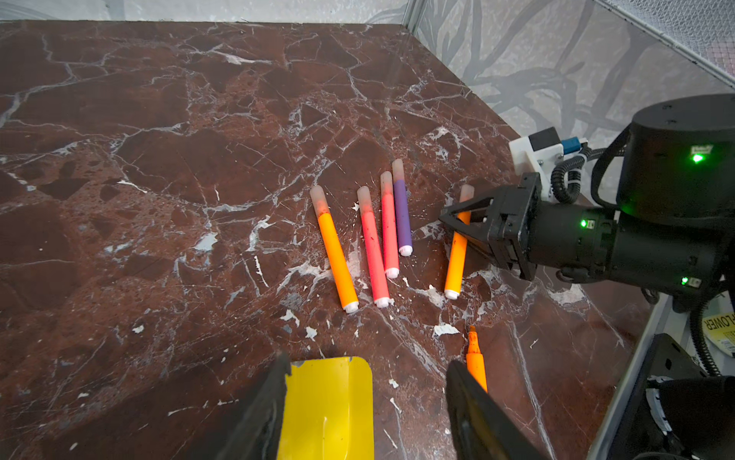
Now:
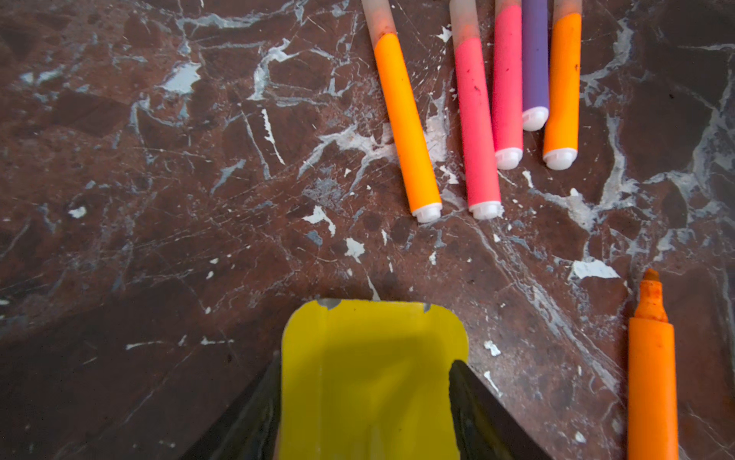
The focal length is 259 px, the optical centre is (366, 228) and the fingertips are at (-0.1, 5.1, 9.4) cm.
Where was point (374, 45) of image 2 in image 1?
[317, 217]
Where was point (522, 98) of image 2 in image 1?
[396, 241]
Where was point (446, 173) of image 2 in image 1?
[361, 282]
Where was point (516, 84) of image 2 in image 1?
[393, 234]
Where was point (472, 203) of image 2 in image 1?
[375, 299]
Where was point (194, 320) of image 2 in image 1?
[213, 390]
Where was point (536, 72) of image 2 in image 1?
[403, 227]
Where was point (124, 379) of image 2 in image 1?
[166, 436]
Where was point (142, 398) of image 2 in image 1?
[178, 447]
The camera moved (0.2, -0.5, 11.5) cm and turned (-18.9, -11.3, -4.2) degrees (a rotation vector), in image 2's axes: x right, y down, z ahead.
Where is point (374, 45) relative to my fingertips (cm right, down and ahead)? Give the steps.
In image 1: (317, 217)
Lens distortion: small, but non-square pixels can throw off triangulation
Estimated depth ≈ 14.8 cm
Right of the camera ≈ 0.5 cm
Down from the camera ≈ -9.8 cm
From the fingertips = (right, down, depth) - fingertips = (0.5, -9.8, 14.8) - (-0.1, 5.1, 9.4) = (0.6, -14.9, 5.4) cm
Between the fingers? no
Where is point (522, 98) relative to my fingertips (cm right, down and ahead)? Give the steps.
In image 1: (396, 241)
Lens distortion: small
With the camera's turn undone = (396, 241) rotated by (18.9, 11.3, 4.2) degrees = (455, 156)
Disparity in x = 455 - 522 = -67 px
Pixels from centre = 455 - 366 = 89 px
Depth = (focal length * move right - pixels from centre * move ahead) / disparity = (259 * 0.2 - 89 * 11.5) / (-67) = (51.8 - 1023.5) / (-67) = -971.7 / (-67) = 14.5 cm
Right of the camera ≈ 8.8 cm
Down from the camera ≈ -6.8 cm
From the fingertips = (right, down, depth) - fingertips = (8.8, -6.8, 14.5) - (-0.1, 5.1, 9.4) = (8.9, -11.9, 5.1) cm
Between the fingers? no
